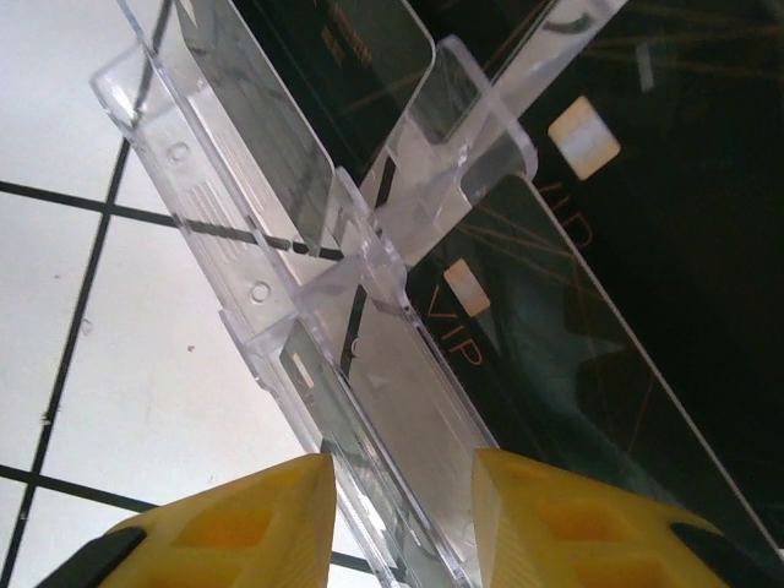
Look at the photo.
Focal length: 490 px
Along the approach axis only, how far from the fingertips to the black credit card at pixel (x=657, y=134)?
0.6 cm.
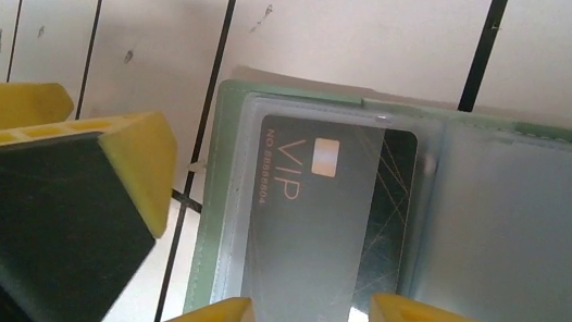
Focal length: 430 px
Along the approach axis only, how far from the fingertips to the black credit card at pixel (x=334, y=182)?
4.7 cm.
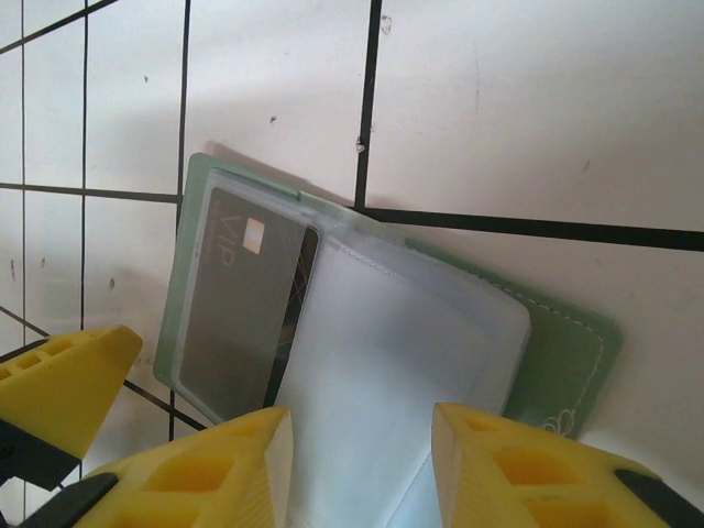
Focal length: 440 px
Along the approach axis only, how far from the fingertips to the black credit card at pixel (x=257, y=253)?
7.9 cm.
